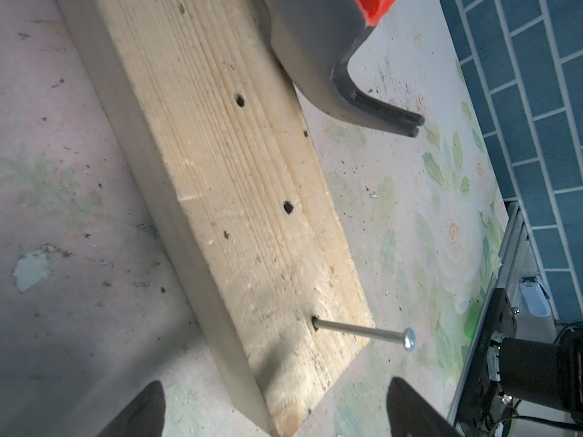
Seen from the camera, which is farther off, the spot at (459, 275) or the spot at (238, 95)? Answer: the spot at (459, 275)
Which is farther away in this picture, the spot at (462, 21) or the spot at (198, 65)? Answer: the spot at (462, 21)
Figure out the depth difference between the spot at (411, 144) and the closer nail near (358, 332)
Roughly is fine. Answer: 19 centimeters
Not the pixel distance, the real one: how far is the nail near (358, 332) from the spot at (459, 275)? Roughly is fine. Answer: 28 centimeters
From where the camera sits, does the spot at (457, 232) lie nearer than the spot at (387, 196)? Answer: no
